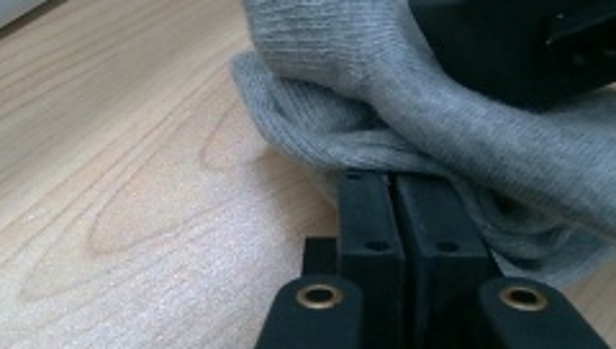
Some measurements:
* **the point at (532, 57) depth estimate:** 8cm
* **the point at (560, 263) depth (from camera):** 9cm
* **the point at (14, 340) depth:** 11cm
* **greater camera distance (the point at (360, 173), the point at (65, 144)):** the point at (65, 144)
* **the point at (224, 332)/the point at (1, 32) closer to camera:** the point at (224, 332)
